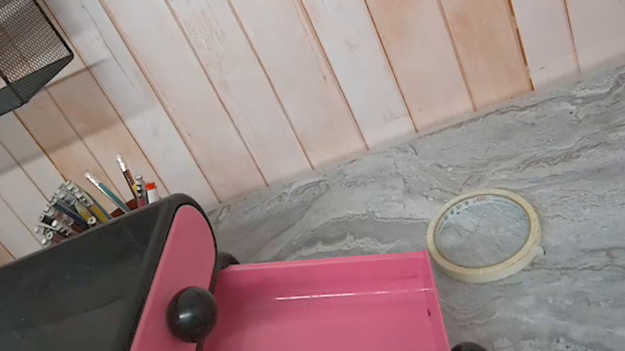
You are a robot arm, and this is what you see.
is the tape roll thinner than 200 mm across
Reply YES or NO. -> YES.
